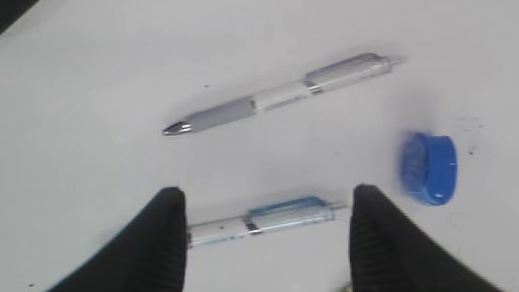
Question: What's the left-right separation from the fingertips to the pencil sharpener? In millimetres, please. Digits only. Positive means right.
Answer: 87

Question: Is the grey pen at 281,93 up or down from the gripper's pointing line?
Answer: down

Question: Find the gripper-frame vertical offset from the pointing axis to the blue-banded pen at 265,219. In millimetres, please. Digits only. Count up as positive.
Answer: -100

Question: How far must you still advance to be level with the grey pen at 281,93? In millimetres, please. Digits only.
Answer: 168

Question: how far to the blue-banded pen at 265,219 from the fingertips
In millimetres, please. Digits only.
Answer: 173

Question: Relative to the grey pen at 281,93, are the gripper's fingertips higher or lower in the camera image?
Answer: lower

